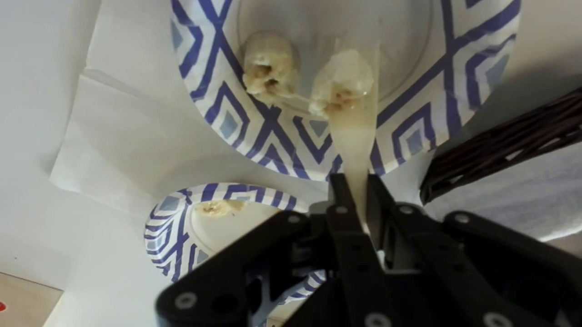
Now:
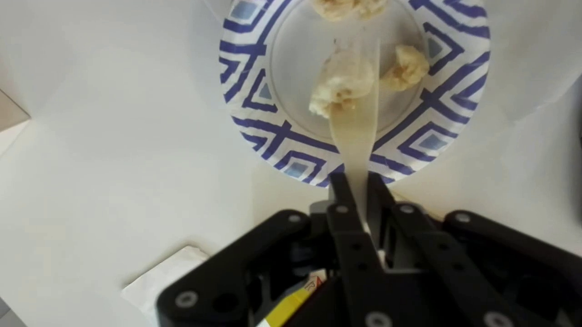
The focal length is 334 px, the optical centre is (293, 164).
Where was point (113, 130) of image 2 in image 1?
[119, 285]
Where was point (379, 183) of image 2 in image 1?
on the gripper
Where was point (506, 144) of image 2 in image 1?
hidden
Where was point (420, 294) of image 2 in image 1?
on the gripper
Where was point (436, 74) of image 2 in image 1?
hidden
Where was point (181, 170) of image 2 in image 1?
hidden
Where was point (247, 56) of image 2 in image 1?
[174, 253]
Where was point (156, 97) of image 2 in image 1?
[135, 265]
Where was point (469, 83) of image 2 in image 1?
hidden
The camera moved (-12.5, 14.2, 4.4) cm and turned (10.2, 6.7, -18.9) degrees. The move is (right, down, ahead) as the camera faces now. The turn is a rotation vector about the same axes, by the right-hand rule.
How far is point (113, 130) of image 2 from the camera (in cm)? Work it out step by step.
In image 1: (119, 285)
Lens distortion: small
Without the rotation = (119, 285) rotated by (-10.2, -6.7, 18.9) degrees = (5, 287)
Disparity in y = 287 - 130 = 157 px
Pixels from centre = 287 - 164 = 123 px
Depth = (focal length * move down - pixels from centre * move ahead) / disparity = (334 * 14.2 - 123 * 4.4) / 157 = (4742.8 - 541.2) / 157 = 4201.6 / 157 = 26.8 cm
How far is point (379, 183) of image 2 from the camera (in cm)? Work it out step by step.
In image 1: it moves with the camera, so can't triangulate
Estimated depth ~ 15.4 cm
